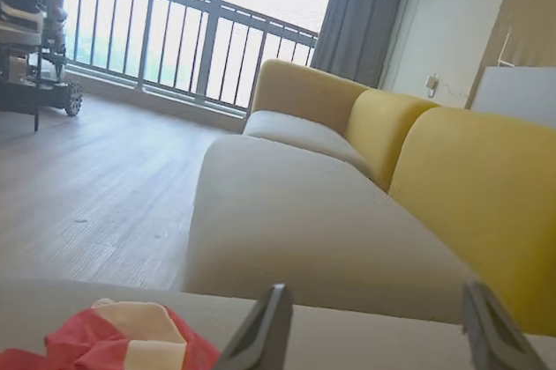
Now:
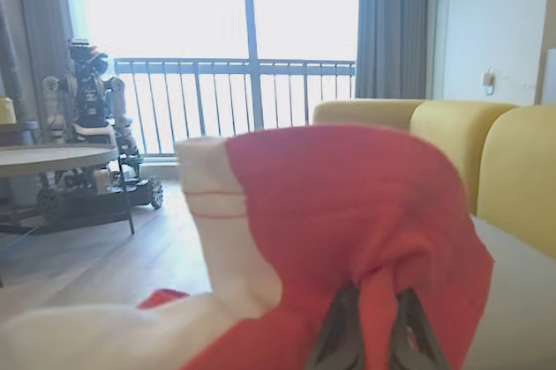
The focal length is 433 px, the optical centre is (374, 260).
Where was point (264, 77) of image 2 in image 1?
[222, 21]
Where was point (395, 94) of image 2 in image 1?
[349, 77]
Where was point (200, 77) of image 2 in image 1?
[155, 0]
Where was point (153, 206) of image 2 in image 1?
[66, 112]
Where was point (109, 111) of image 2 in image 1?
[44, 1]
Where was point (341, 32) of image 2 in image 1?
out of view
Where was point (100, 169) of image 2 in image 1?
[17, 56]
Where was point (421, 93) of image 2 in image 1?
[373, 84]
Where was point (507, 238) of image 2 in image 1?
[397, 207]
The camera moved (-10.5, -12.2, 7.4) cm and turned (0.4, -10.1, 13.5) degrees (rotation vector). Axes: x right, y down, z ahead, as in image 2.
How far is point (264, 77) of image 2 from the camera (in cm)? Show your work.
In image 1: (222, 21)
Lens distortion: small
With the camera's turn undone = (222, 21) rotated by (-0.4, 10.1, -13.5) degrees = (256, 69)
Disparity in x = 256 - 264 = -8 px, too small to triangulate
Depth: about 364.5 cm
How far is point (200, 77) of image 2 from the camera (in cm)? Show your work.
In image 1: (155, 0)
Lens distortion: too large to triangulate
Depth: about 357.5 cm
